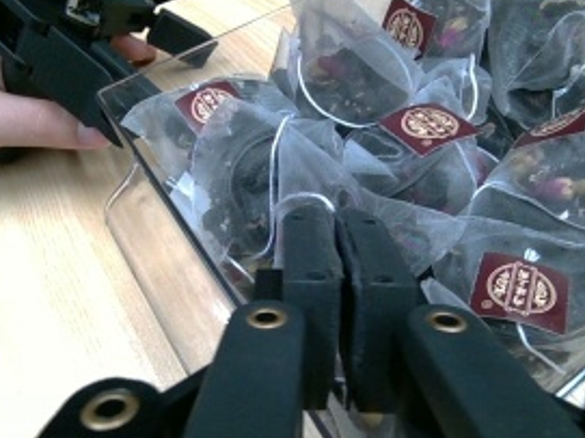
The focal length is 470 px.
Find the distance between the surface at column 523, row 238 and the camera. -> About 0.117m.
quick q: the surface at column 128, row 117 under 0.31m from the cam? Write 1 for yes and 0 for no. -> 1
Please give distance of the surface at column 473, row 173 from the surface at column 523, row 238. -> 0.022m
